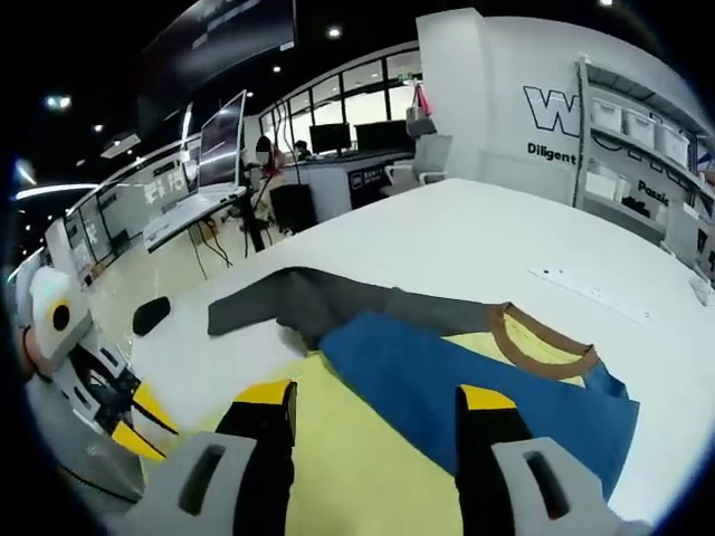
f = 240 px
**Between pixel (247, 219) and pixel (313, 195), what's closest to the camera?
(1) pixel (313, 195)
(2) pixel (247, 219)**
(2)

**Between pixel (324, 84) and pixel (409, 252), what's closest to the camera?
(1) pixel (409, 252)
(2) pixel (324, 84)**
(1)

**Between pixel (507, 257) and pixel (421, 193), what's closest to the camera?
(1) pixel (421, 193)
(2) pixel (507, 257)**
(2)

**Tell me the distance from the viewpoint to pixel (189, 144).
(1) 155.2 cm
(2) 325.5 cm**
(2)

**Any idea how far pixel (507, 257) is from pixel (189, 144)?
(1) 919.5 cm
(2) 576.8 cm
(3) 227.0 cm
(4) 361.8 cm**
(2)

